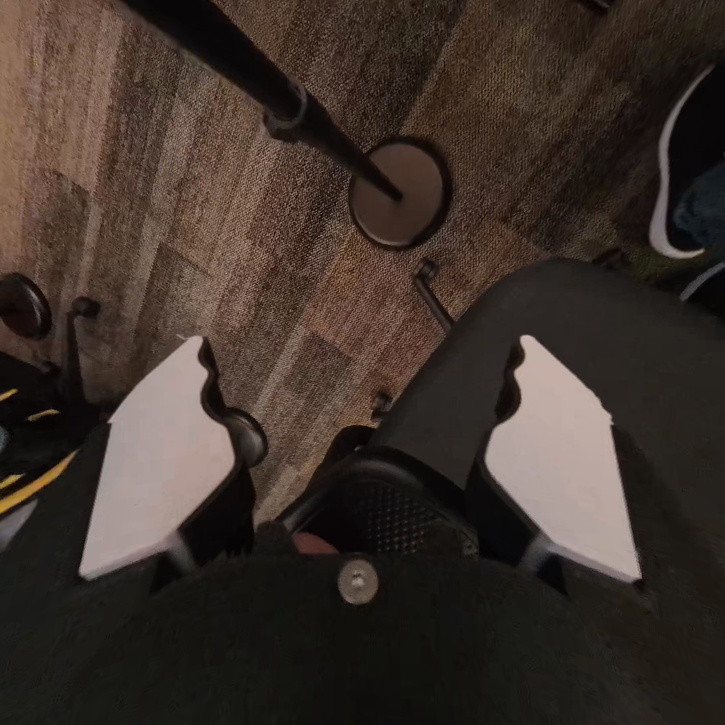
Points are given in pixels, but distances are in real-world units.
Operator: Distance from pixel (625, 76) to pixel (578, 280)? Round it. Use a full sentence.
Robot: Pixel (625, 76) lies at a distance from pixel (578, 280) of about 66 cm.
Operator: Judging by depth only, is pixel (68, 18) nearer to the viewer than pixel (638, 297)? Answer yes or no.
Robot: no
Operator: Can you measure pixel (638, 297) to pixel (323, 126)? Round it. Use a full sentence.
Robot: The actual distance between pixel (638, 297) and pixel (323, 126) is close to 31 cm.
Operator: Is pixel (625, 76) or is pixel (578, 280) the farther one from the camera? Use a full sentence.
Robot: Comparing how far pixel (625, 76) and pixel (578, 280) are from the camera, the farther is pixel (625, 76).
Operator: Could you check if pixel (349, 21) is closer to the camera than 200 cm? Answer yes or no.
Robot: yes
